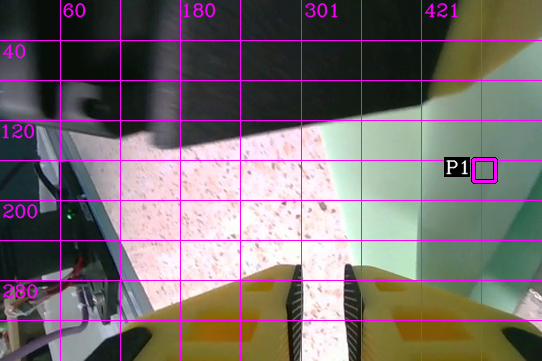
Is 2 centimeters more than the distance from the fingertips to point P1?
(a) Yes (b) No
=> b
